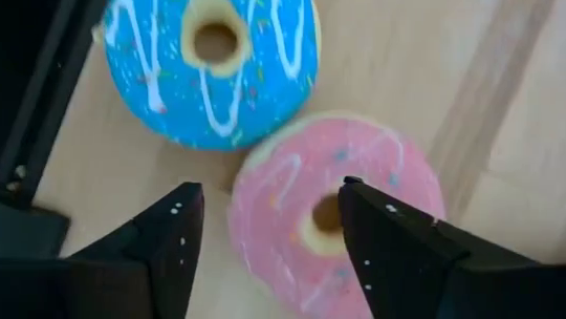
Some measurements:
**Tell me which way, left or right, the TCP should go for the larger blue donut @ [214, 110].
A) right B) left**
B) left

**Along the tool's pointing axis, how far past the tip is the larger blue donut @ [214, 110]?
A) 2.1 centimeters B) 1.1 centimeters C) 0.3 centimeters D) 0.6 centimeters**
A) 2.1 centimeters

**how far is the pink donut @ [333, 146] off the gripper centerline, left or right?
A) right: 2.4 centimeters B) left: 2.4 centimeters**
A) right: 2.4 centimeters

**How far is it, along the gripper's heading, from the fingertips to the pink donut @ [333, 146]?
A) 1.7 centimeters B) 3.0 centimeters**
A) 1.7 centimeters

